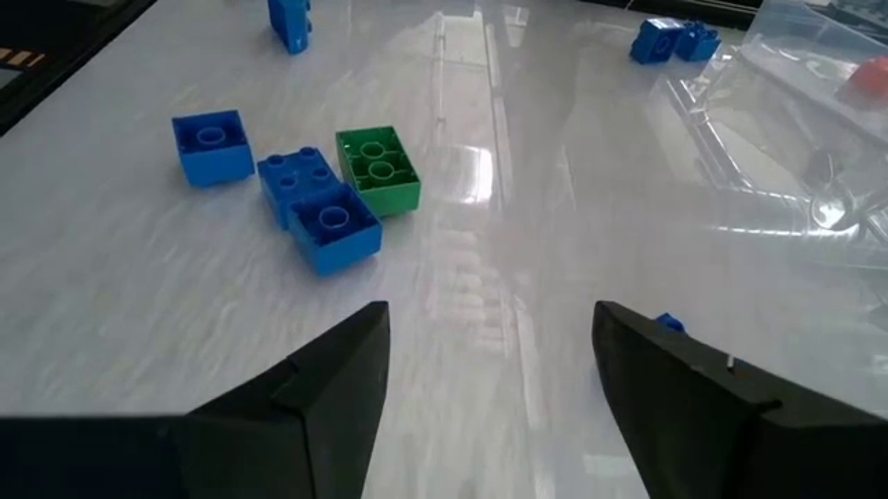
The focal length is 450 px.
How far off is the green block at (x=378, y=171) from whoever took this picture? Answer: Roughly 22.8 cm.
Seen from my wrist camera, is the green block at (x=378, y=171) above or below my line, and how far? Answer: 1.2 cm up.
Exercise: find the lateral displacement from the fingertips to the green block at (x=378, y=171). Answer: 4.4 cm left.
